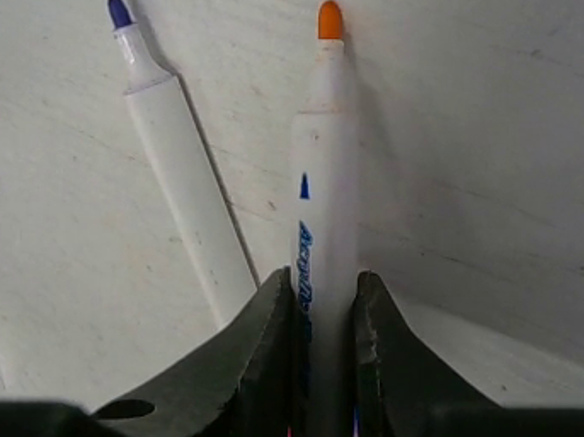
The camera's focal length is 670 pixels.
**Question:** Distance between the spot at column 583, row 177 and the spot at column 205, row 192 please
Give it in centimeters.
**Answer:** Close to 8.9 centimeters.

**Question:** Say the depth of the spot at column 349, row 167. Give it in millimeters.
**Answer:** It's 127 millimeters away.

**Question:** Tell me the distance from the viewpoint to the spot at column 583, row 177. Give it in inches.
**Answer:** Depth: 4.3 inches.

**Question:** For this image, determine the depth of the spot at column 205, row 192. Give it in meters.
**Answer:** Close to 0.164 meters.

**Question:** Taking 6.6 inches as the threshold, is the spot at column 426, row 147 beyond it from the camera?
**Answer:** No.

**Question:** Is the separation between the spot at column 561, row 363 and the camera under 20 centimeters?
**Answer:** Yes.

